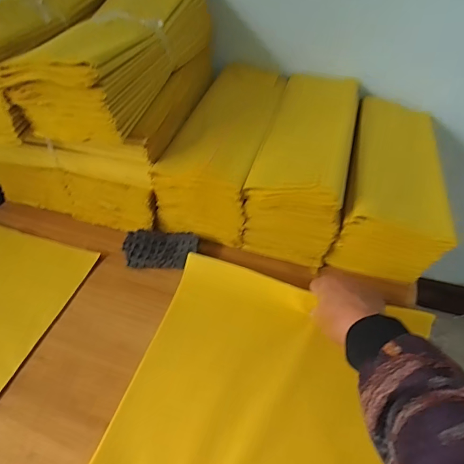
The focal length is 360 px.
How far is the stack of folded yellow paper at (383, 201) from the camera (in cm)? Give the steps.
Endpoints: (424, 113), (385, 279)
Actual size: about 26.9 cm
Apparent size = sqrt((424 - 385)^2 + (279 - 113)^2) = 171 px
Depth = focal length * actual size / apparent size = 360 * 26.9 / 171 = 56.6 cm
